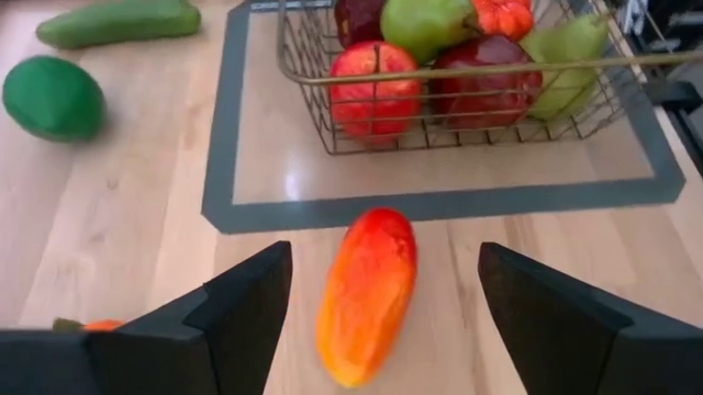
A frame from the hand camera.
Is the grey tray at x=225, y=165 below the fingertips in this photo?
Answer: No.
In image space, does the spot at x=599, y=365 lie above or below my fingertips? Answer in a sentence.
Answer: In the shot, the spot at x=599, y=365 is below the fingertips.
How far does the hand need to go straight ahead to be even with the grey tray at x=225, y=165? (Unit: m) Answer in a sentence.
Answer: The along-axis distance from the fingertips to the grey tray at x=225, y=165 works out to 0.214 m.
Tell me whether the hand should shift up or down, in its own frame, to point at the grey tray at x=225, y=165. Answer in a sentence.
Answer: For pointing at the grey tray at x=225, y=165, the required vertical shift in the tool frame is down.
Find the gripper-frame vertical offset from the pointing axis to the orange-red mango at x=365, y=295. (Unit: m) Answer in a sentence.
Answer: The TCP, moving up or down in gripper coordinates to center on the orange-red mango at x=365, y=295, needs to go 0.070 m down.
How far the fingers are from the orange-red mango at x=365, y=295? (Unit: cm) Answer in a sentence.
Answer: The distance from the fingertips to the orange-red mango at x=365, y=295 is 10.8 cm.
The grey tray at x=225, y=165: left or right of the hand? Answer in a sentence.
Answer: To center on the grey tray at x=225, y=165, the arm must translate left.
